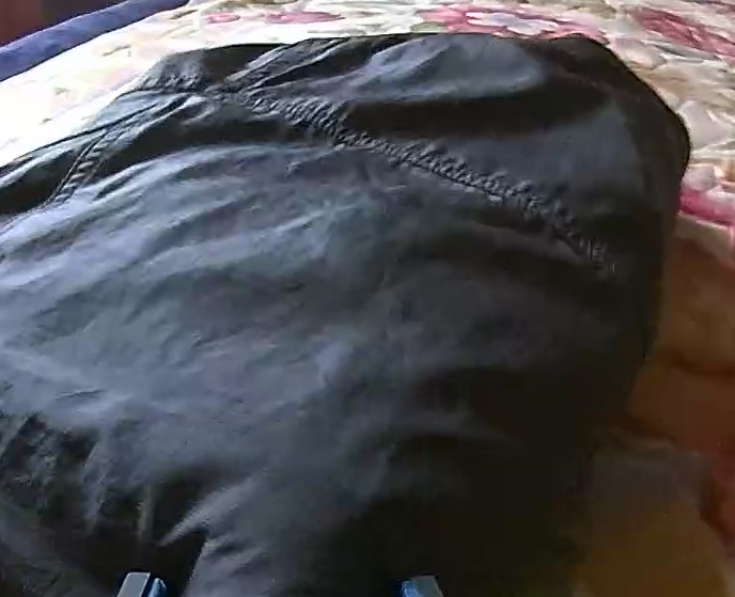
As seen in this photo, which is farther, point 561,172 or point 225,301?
point 561,172

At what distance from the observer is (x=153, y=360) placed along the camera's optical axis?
0.141m

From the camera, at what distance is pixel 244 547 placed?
0.361ft

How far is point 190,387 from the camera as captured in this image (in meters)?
0.135

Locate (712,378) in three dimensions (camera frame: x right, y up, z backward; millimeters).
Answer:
(137, -25, -233)

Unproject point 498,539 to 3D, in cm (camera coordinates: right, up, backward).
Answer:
(2.9, -5.0, -13.1)

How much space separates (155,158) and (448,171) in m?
0.093

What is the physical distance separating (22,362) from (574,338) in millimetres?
137

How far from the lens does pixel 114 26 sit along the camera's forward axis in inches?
27.92

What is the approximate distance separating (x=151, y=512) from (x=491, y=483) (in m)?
0.070

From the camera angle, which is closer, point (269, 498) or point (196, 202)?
point (269, 498)

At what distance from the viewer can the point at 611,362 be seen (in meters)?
0.167

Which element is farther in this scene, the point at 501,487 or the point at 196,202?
the point at 196,202

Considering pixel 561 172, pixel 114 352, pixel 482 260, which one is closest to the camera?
pixel 114 352

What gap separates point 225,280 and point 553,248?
0.089m

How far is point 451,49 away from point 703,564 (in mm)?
204

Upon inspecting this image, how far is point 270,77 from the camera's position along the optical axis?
234mm

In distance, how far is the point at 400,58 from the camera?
0.246 metres

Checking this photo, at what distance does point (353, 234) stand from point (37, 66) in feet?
1.894

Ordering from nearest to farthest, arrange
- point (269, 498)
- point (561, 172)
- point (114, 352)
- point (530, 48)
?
point (269, 498)
point (114, 352)
point (561, 172)
point (530, 48)

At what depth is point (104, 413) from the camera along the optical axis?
0.130 metres

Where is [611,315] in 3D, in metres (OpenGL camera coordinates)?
(0.068, -0.003, -0.175)

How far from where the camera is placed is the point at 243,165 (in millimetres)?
194
